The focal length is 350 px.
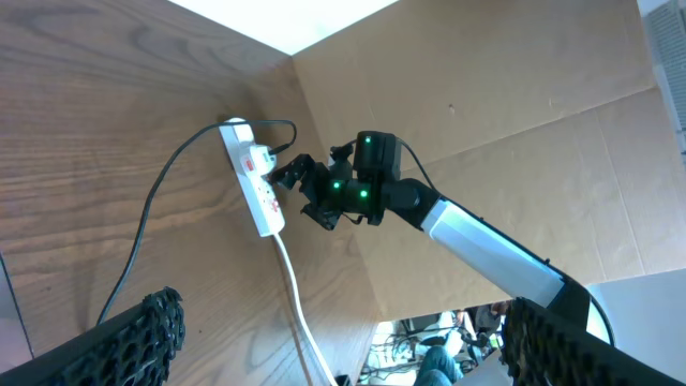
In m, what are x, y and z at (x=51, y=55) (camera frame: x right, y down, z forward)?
(-0.303, -0.143, 0.356)

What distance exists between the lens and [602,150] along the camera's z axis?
0.778 m

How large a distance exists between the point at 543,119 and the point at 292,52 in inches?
26.42

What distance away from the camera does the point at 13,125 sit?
0.306 meters

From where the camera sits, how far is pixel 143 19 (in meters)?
0.491

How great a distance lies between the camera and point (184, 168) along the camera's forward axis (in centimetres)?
48.5

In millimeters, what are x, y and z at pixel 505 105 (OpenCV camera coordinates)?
(382, -211, 828)

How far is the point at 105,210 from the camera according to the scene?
36.1 cm

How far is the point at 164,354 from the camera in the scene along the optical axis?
93 millimetres

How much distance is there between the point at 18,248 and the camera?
284 millimetres

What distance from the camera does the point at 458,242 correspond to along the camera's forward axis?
46.0cm

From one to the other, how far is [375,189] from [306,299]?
0.296 m

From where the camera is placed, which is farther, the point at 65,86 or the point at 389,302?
the point at 389,302

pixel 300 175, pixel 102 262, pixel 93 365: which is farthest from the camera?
pixel 300 175

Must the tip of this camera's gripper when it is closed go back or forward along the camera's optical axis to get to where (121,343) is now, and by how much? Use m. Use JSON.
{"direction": "back", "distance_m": 0.021}

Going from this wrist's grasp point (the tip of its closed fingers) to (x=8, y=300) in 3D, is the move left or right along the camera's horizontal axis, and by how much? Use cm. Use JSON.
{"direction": "left", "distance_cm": 25.9}

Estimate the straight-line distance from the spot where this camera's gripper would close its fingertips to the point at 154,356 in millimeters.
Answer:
49

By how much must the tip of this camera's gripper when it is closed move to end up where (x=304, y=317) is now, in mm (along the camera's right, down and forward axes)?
(-75, 201, 561)

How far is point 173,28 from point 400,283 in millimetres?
827

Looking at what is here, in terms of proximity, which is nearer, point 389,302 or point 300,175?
point 300,175

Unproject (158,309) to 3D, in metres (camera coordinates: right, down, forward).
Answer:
(-0.048, 0.030, 0.089)

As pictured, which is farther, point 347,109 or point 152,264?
point 347,109

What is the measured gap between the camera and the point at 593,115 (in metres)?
0.775

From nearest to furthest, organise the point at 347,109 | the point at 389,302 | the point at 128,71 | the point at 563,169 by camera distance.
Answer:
the point at 128,71 → the point at 563,169 → the point at 347,109 → the point at 389,302

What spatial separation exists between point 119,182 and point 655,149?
0.996m

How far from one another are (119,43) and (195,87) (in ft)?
0.417

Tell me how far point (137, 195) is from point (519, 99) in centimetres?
80.5
